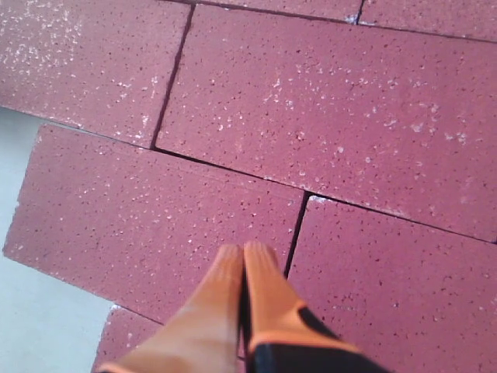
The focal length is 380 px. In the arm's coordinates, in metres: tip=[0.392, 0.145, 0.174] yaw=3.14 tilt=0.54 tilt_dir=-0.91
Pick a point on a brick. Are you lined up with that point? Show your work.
Brick: pixel (370, 116)
Spot straight below the gripper: (317, 232)
Offset right in the image ~ 0.033 m
Offset up in the image ~ 0.077 m
Image right, in the arm's axes = (cos(yaw), sin(yaw)) = (cos(3.14), sin(3.14)) = (-1.000, 0.002)
Image up, in the arm's axes = (-sin(yaw), cos(yaw)) = (-0.002, -1.000)
Move = offset right * image right + offset up * image up = 0.033 * (-1.000, 0.002) + 0.077 * (-0.002, -1.000) = (-0.033, -0.077) m
Goal = tip + move = (0.392, 0.145) + (-0.033, -0.077) = (0.359, 0.068) m
Distance to move = sqrt((-0.033)**2 + (-0.077)**2) = 0.084 m
Lined up (within 0.02 m)? 0.084 >= 0.02, so no
